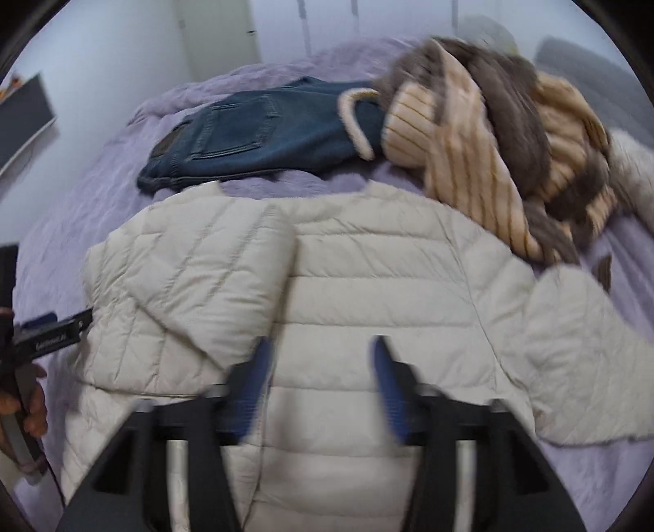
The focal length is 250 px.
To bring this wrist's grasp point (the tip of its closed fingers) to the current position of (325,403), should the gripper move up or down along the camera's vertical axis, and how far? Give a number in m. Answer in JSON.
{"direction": "down", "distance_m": 0.039}

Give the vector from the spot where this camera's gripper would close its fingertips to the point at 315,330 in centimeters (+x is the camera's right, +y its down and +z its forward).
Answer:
(-0.5, -0.1, 4.2)

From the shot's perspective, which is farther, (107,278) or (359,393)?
(107,278)

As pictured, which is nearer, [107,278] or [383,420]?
[383,420]

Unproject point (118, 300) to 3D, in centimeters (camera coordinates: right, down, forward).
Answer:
(-19.6, 2.1, 18.4)

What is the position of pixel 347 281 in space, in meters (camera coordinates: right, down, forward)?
(0.020, 0.002, 0.192)

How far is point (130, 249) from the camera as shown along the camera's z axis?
0.208 m

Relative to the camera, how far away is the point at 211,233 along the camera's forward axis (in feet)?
0.645

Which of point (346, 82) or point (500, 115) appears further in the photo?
point (346, 82)

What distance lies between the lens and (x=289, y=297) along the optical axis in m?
0.186

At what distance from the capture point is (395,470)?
4.24 inches

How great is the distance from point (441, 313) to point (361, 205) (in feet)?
0.406

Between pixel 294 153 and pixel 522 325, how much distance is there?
1.055ft

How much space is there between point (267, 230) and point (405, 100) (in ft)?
0.789

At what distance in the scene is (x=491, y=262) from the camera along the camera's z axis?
0.644ft

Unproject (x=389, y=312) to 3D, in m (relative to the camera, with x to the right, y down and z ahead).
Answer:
(0.048, 0.024, 0.174)

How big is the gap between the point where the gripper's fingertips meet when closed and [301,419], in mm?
50

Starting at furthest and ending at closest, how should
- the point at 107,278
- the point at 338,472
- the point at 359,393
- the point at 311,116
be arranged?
the point at 311,116, the point at 107,278, the point at 359,393, the point at 338,472

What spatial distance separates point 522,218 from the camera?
18.5 cm

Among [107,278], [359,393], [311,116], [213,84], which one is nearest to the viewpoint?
[359,393]

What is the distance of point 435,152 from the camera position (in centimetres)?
22.6

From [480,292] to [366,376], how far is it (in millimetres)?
120

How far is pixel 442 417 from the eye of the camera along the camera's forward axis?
6.2 cm

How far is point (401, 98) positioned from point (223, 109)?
0.292m

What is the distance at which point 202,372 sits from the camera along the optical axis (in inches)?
6.00

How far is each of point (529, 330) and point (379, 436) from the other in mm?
141

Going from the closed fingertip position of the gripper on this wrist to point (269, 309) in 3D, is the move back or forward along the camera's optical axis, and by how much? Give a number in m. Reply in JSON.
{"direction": "forward", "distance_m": 0.033}
